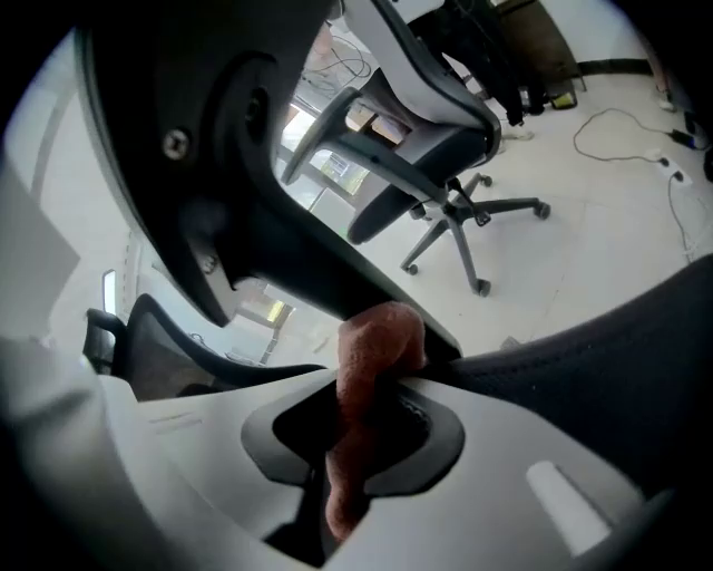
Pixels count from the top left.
Q: how far away is the surface at column 251, row 339 from the camera in this shot
Roughly is fine.
A: 267 cm
Q: Which of these is closer to the viewer: the surface at column 204, row 233 or the surface at column 302, row 325?
A: the surface at column 204, row 233
Q: Could you work out the distance between the surface at column 302, row 325 and the surface at column 204, row 233? Roughly is fine.
A: 217 cm
Q: How far away from the viewer does the surface at column 448, row 249 sit? Roughly is fine.
A: 77 cm
Q: The surface at column 312, row 315 is how far from the camera? Roughly is fine.
A: 195 cm
